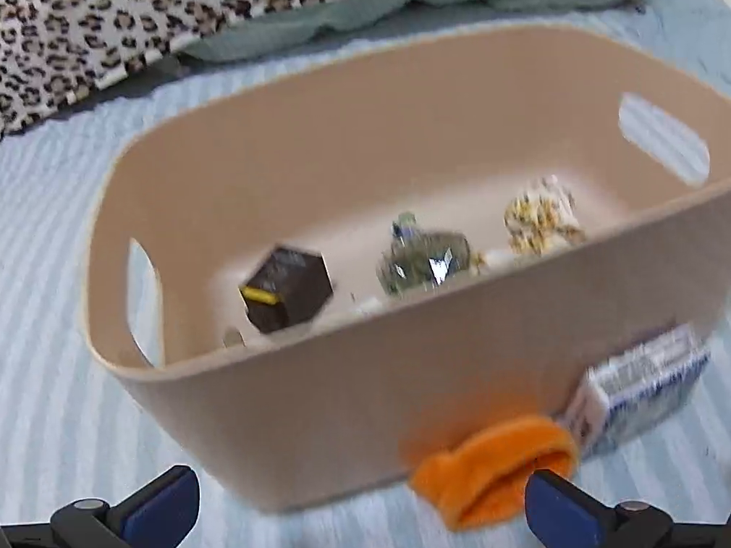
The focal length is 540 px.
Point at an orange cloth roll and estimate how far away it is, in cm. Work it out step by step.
Location: (473, 484)
Opposite edges: (434, 505), (571, 436)
Span in the image = √((571 - 434)² + (505 - 436)²) = 153 px
True span ≈ 5.9 cm
Depth = focal length · true span / span in the image = 540 · 5.9 / 153 = 20.8 cm
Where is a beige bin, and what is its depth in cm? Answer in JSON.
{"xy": [437, 128], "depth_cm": 32.2}
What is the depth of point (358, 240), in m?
0.34
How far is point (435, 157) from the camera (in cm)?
33.5
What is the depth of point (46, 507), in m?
0.24
